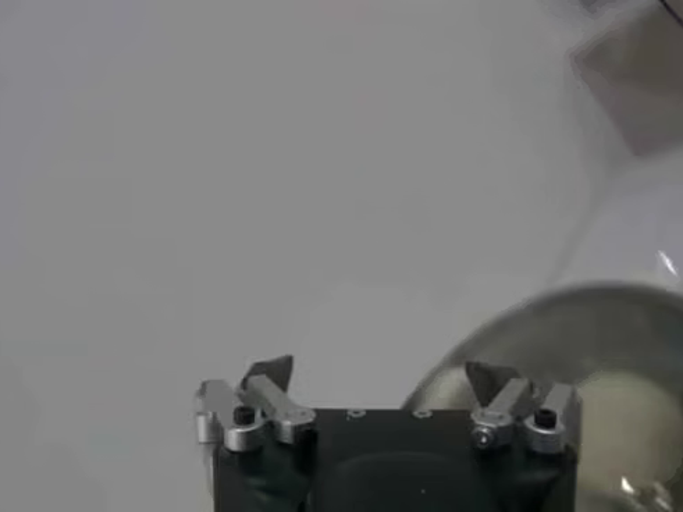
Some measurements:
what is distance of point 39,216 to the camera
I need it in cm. 48.3 cm
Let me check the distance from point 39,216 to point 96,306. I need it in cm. 10.9 cm
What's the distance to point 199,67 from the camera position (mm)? 548 mm
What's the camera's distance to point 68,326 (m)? 0.487 m
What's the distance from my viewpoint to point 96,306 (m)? 0.497 m
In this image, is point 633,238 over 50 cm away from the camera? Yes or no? yes
